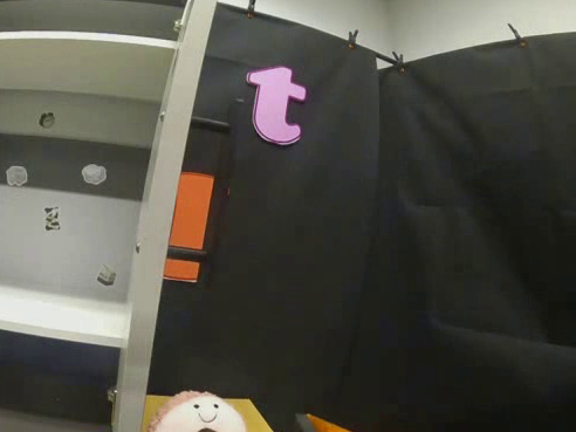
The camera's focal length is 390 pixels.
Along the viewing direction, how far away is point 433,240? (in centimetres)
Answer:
105.2
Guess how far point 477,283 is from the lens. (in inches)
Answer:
36.0
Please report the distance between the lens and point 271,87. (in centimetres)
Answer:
108.0
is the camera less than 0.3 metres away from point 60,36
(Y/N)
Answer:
N
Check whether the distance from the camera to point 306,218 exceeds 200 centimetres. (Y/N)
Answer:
N
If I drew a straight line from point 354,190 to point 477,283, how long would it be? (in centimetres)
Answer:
48.5
